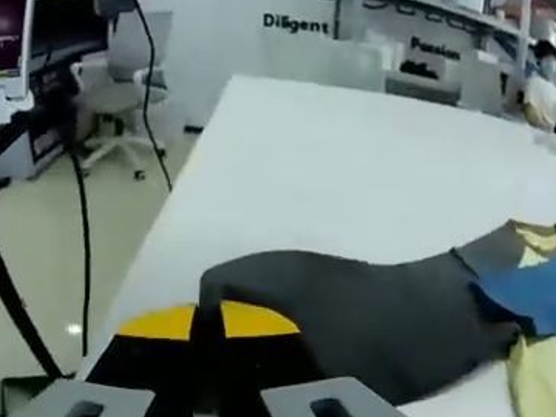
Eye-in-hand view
please estimate depth for pixel column 388, row 281
Answer: 26.9 cm
At what distance from the camera does pixel column 47, row 172 appear?
Answer: 168.9 cm
Estimate depth: pixel column 340, row 23.
Answer: 225.3 cm
How far is pixel column 406, row 144 away from pixel column 388, row 281?
Answer: 39.9 cm
checking depth order, pixel column 22, row 87 or pixel column 133, row 64 nearer the camera?
Answer: pixel column 22, row 87
hey which is further back, pixel column 322, row 65 or pixel column 406, row 144
Answer: pixel column 322, row 65
If you measured straight from pixel column 47, row 172 to pixel column 322, row 65 with a ruler, what would you get?
Answer: 176.0 cm
